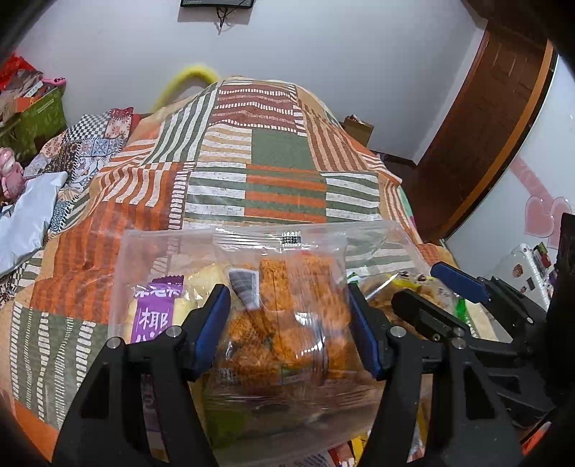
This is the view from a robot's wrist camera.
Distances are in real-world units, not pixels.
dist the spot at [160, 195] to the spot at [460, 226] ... 149 centimeters.
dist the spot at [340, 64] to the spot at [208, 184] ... 146 centimeters.
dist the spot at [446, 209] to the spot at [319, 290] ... 211 centimeters.
